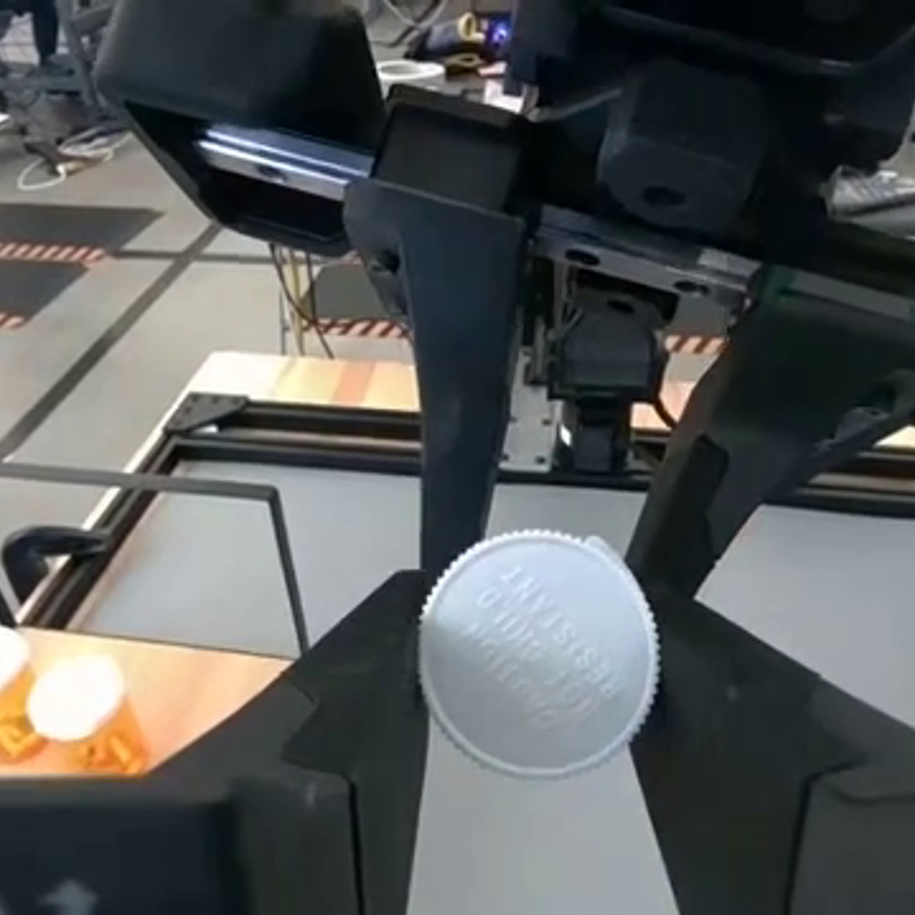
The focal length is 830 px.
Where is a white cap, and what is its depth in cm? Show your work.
Location: (535, 623)
Edge pixels: (538, 532), (538, 776)
Span in the image = 776 − 532 = 244 px
Physical span ≈ 2.5 cm
Depth = focal length × physical span ÷ span in the image = 830 × 2.5 ÷ 244 = 8.5 cm
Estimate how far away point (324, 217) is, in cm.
16.1
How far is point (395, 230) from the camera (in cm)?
12.7
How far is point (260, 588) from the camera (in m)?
0.602
